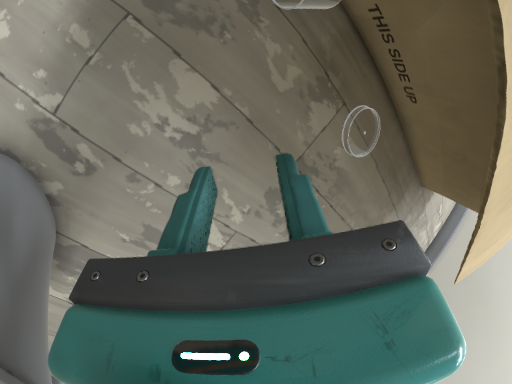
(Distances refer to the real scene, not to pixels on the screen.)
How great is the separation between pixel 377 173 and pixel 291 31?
396 mm

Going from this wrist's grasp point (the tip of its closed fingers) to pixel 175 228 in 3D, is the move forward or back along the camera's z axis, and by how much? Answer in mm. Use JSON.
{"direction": "back", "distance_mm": 53}

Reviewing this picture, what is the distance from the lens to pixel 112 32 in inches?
7.83

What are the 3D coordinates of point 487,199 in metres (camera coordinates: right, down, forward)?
(0.146, 0.005, 0.100)

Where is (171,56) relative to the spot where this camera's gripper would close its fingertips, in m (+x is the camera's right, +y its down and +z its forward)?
(-0.096, -0.154, 0.094)

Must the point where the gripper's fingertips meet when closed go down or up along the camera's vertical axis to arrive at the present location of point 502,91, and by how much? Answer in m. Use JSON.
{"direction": "up", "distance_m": 0.025}

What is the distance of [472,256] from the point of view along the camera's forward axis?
0.706 ft

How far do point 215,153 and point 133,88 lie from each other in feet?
0.477

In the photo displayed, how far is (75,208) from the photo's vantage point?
0.878 ft

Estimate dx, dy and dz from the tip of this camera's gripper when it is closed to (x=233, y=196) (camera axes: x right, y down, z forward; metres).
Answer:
(-0.029, 0.019, 0.227)

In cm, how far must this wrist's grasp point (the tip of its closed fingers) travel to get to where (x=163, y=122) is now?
18.7

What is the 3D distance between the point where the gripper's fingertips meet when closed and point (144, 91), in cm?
19.7

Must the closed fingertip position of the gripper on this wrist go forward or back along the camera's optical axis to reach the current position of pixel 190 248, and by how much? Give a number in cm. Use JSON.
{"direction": "back", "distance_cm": 5.8}

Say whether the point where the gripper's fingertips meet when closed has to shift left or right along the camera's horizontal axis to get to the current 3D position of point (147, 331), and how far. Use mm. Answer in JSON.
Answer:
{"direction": "left", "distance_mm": 19}

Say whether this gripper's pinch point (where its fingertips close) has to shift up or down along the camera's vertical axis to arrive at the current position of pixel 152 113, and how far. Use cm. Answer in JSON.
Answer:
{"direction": "up", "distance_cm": 8.7}

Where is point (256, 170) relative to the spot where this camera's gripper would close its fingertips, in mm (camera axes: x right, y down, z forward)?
(7, -22, 225)

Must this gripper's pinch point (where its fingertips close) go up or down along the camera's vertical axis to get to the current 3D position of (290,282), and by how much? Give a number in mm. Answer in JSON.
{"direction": "down", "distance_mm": 34}

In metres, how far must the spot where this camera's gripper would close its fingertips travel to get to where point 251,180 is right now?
0.229

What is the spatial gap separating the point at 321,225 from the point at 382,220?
683mm

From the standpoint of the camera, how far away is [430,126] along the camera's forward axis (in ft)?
1.332
